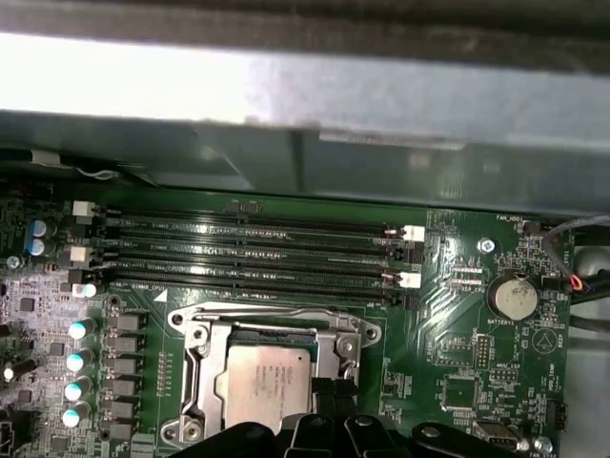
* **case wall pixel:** (305, 95)
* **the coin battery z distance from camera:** 18 centimeters
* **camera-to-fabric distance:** No fabric in view
